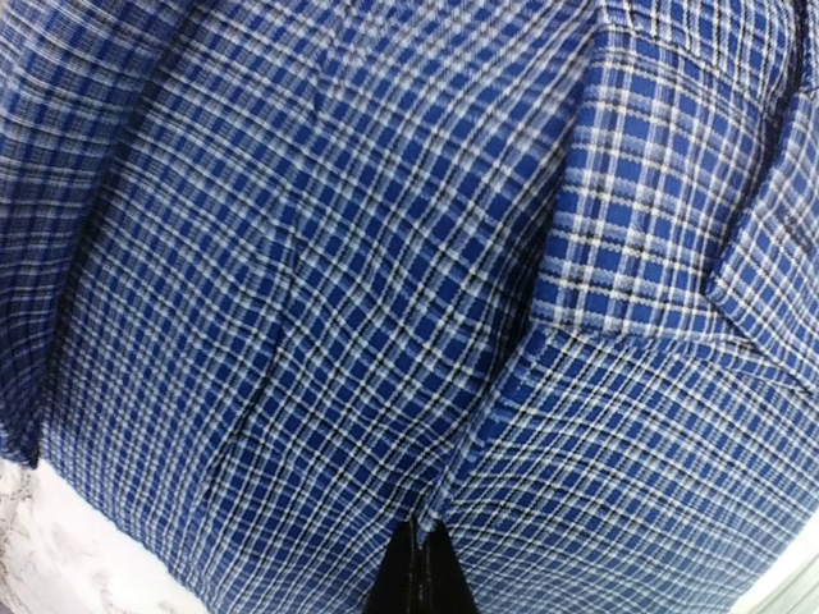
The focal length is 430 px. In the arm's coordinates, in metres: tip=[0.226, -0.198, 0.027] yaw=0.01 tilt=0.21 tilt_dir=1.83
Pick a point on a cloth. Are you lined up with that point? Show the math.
Cloth: at (356, 267)
Going straight down, the gripper lands at: (423, 516)
Offset right in the image ≈ -0.013 m
Offset up in the image ≈ 0.062 m
Image right, in the arm's axes = (cos(yaw), sin(yaw)) = (cos(0.01), sin(0.01)) = (1.000, 0.010)
Image up, in the arm's axes = (-sin(yaw), cos(yaw)) = (-0.010, 1.000)
Move = offset right · image right + offset up · image up = -0.013 · (1.000, 0.010) + 0.062 · (-0.010, 1.000) = (-0.014, 0.062) m
Target = tip + move = (0.226, -0.198) + (-0.014, 0.062) = (0.212, -0.136) m
Distance to move = √((-0.014)² + 0.062²) = 0.064 m
Lined up (within 0.02 m)? 0.064 ≥ 0.02, so no
